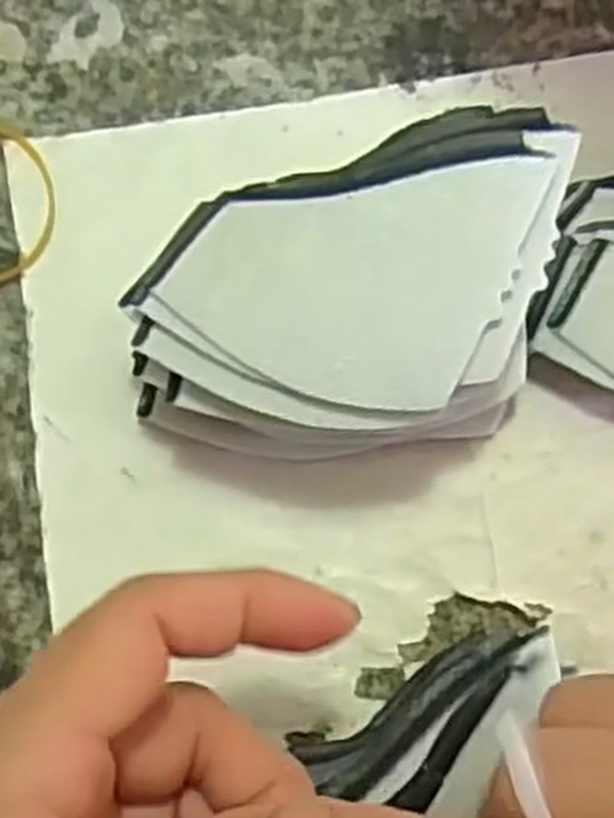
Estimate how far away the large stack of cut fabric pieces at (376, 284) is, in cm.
27.1
